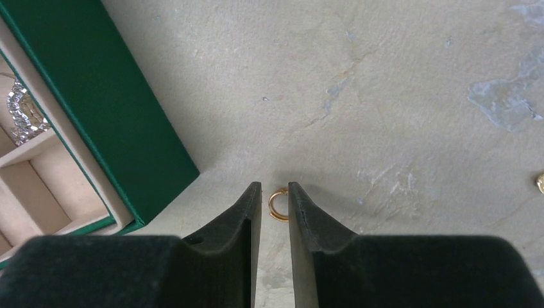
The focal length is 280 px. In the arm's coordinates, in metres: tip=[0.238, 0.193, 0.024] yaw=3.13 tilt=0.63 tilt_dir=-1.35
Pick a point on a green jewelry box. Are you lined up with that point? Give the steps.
Green jewelry box: pixel (95, 176)
Going straight down, the gripper lands at: (278, 176)
Offset right in the picture ≈ -0.064 m
Offset up in the picture ≈ 0.019 m
Picture right, in the arm's axes = (cos(yaw), sin(yaw)) = (cos(3.13), sin(3.13)) = (-1.000, 0.012)
Picture up, in the arm's axes = (-sin(yaw), cos(yaw)) = (-0.012, -1.000)
Move = offset right * picture right + offset up * picture up = -0.064 * (-1.000, 0.012) + 0.019 * (-0.012, -1.000) = (0.064, -0.020) m
Goal = tip + move = (0.238, 0.193) + (0.064, -0.020) = (0.302, 0.173) m
Distance to move = sqrt(0.064^2 + (-0.020)^2) = 0.067 m
Lined up (within 0.02 m)? 0.067 >= 0.02, so no
